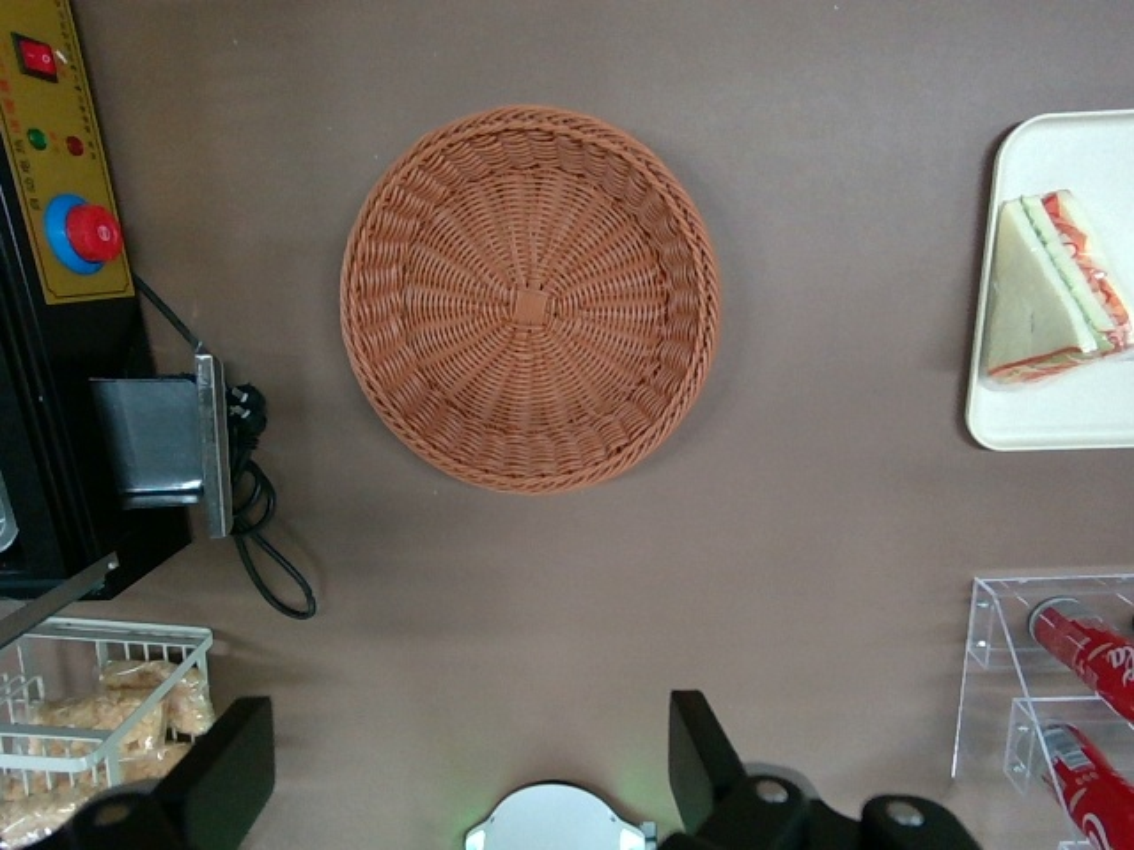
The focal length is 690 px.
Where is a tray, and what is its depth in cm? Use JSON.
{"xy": [1064, 417], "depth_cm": 57.9}
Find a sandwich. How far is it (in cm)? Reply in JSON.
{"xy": [1046, 293], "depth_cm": 49.5}
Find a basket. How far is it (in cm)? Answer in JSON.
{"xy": [528, 294], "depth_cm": 56.3}
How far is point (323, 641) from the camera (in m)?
0.678
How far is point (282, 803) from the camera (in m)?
0.734
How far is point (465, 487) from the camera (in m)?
0.627
